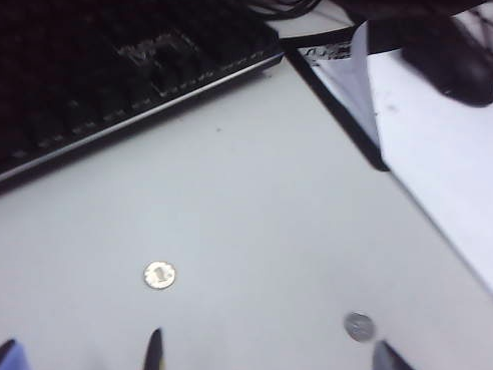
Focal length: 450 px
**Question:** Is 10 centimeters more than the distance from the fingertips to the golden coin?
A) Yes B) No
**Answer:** B) No

